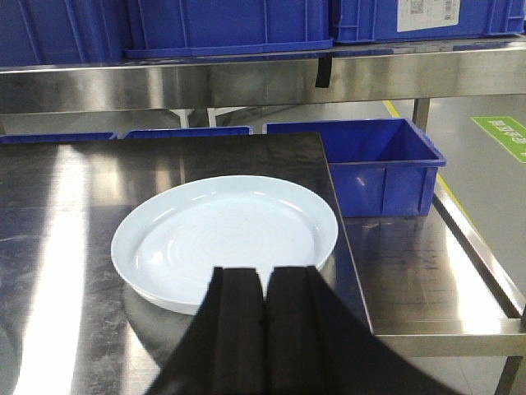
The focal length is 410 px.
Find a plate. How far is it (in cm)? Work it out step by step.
Location: (264, 224)
Opposite edges: (117, 271), (327, 204)
Apparent size = sqrt((327 - 117)**2 + (271 - 204)**2) = 220 px
Physical size ~ 18.6 cm
Depth = focal length * physical size / apparent size = 410 * 18.6 / 220 = 34.7 cm
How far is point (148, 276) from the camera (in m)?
0.328
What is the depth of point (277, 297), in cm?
9.9
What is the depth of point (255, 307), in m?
0.093
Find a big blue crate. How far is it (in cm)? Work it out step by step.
Location: (382, 146)
Opposite edges: (353, 120), (357, 216)
Apparent size = sqrt((357 - 353)**2 + (216 - 120)**2) = 96 px
Physical size ~ 26.3 cm
Depth = focal length * physical size / apparent size = 410 * 26.3 / 96 = 112.3 cm
